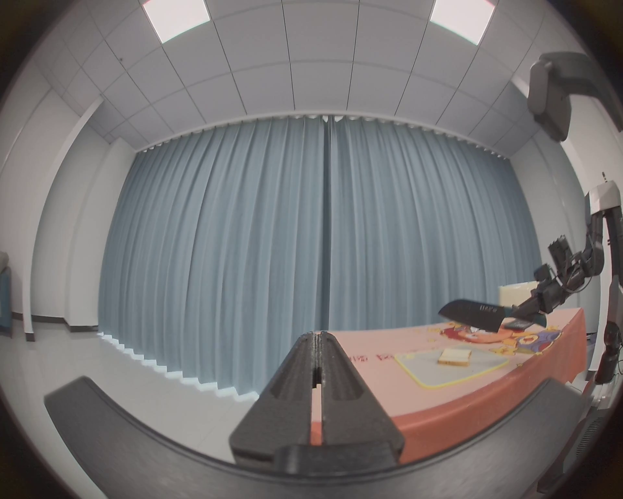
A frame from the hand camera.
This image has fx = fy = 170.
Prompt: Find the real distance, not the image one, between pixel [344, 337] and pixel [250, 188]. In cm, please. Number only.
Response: 144

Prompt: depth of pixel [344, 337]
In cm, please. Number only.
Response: 61

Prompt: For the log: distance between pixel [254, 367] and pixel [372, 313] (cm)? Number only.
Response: 103

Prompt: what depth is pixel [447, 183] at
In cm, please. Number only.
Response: 145

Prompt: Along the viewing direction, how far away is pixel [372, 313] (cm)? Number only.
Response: 122

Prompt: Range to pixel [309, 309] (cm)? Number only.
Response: 119

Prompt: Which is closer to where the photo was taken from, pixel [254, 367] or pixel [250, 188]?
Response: pixel [254, 367]

